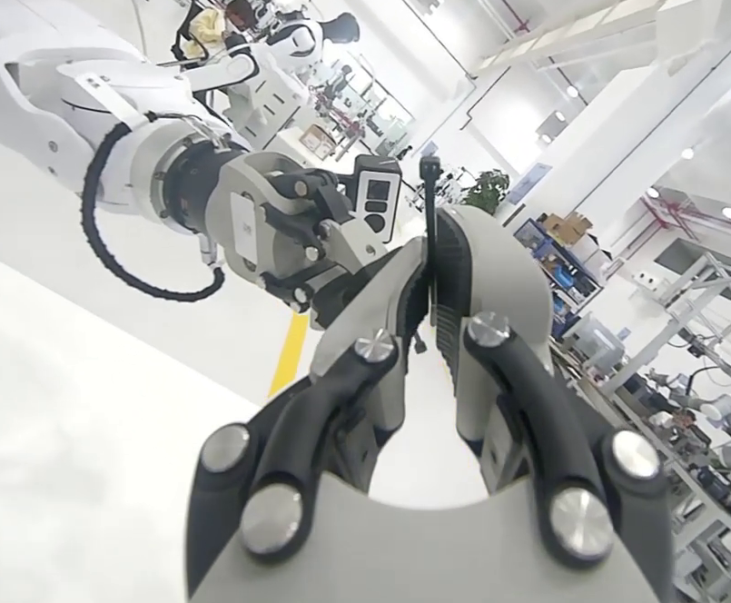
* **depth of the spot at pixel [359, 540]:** 0.083 m
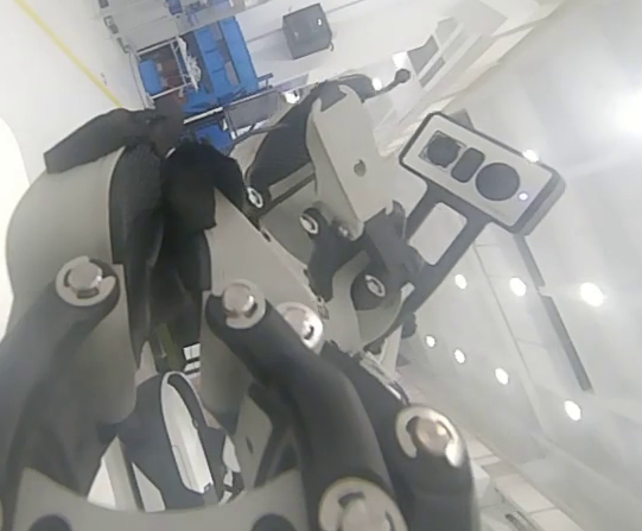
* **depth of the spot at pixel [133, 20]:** 5.423 m
